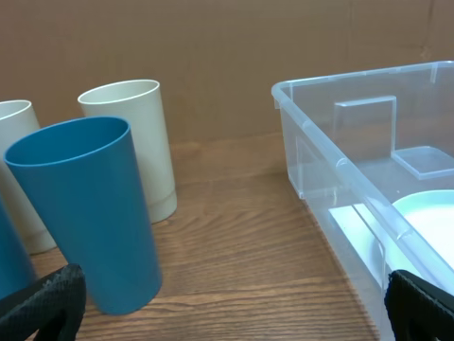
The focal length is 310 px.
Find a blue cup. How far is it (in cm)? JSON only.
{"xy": [70, 161], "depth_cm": 19.9}
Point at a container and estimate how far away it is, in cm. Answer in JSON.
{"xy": [412, 136], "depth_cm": 46.8}
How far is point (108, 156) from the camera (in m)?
0.21
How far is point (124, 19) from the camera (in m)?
0.50
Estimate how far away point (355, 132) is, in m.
0.45
